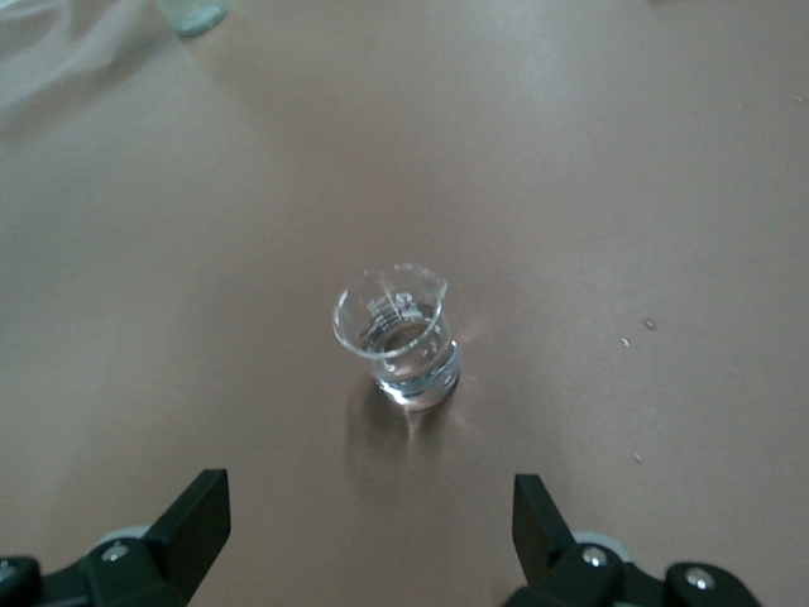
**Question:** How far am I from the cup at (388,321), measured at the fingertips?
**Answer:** ~9.0cm

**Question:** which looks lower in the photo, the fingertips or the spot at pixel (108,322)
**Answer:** the fingertips

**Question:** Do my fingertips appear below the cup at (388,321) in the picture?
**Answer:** yes

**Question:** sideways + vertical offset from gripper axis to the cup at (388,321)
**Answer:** 0.2cm to the right / 4.3cm up

